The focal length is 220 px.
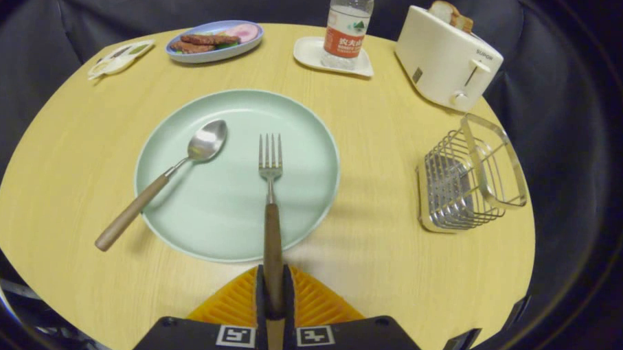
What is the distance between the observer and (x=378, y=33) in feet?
1.792

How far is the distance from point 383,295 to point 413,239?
7.2 cm

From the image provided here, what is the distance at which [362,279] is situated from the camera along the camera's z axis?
179 millimetres

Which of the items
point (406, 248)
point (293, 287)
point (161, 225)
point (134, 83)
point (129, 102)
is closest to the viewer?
point (293, 287)

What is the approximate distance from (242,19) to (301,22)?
18.7 centimetres

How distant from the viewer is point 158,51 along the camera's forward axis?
1.080 feet

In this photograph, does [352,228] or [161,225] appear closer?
[161,225]

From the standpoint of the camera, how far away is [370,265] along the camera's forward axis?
18.7 centimetres

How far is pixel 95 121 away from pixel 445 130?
56.2 centimetres

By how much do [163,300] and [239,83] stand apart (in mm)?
328

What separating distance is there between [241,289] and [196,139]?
18.1cm

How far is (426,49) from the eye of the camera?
0.266m

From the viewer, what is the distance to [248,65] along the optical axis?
314mm

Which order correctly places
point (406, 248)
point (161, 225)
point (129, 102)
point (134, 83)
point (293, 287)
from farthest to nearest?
point (134, 83)
point (129, 102)
point (406, 248)
point (161, 225)
point (293, 287)

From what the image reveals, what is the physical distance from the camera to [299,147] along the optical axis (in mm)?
229

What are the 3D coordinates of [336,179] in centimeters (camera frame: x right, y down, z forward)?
(2.3, 0.5, 19.8)

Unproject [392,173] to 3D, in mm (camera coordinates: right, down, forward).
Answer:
(93, -1, 242)

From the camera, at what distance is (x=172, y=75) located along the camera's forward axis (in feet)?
0.927

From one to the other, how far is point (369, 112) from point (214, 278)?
0.957ft

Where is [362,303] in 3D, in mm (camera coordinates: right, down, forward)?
(52, 134, 166)

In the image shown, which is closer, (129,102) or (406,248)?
(406,248)

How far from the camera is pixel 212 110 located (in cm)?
23.1

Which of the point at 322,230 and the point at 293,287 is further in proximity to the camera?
the point at 322,230
